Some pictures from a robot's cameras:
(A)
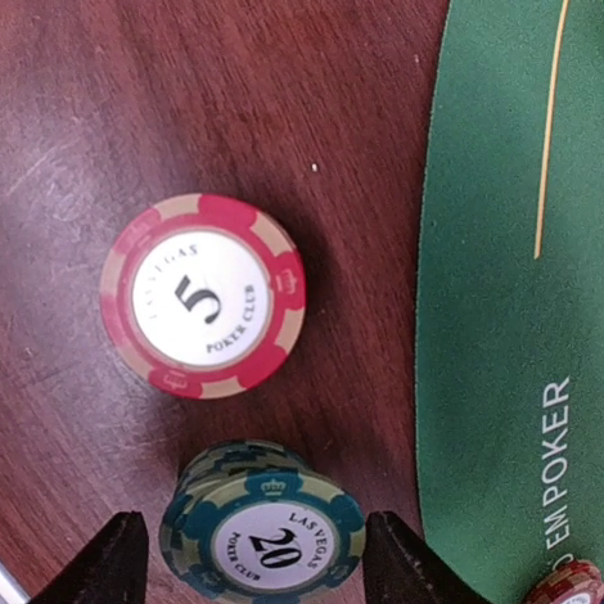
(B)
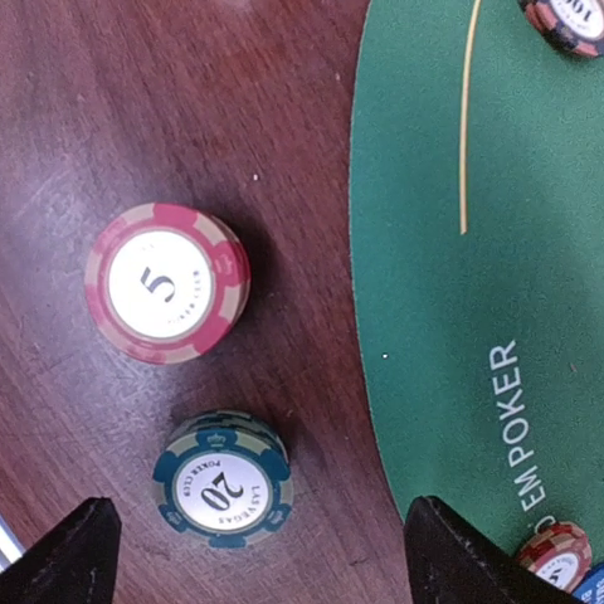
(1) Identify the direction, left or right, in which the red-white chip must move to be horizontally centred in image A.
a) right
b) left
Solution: a)
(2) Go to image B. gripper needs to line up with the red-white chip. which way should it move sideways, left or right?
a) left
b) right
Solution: a)
